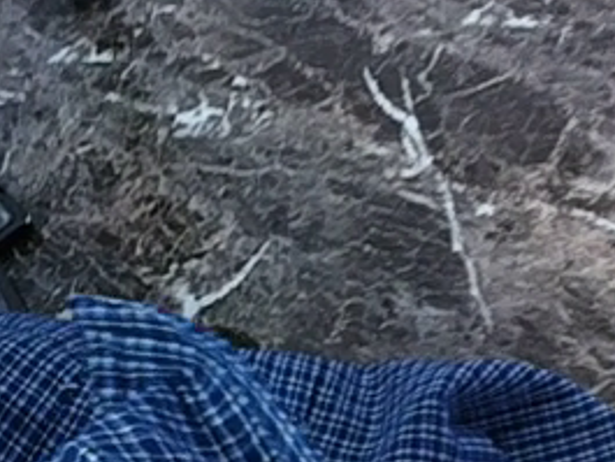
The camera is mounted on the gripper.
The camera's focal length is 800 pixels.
1. Let me know the depth of the spot at pixel (x=230, y=323).
About 336 millimetres
2. Does the spot at pixel (x=70, y=112) appear deeper in the image than the spot at pixel (x=439, y=302)? (yes/no)
Yes
3. Is distance camera to the spot at pixel (x=518, y=460) smaller than 500 millimetres? (yes/no)
Yes
